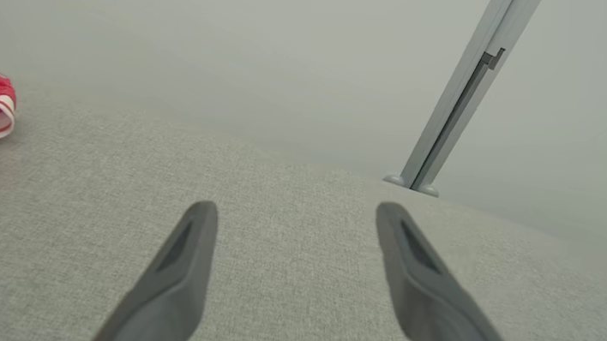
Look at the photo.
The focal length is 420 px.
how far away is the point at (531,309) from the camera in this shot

32.3 centimeters or so.

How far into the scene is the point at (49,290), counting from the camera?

21.7 centimeters from the camera.

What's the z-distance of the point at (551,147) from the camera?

Depth: 73.1 centimeters.

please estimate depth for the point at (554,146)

Its depth is about 72.9 centimeters.

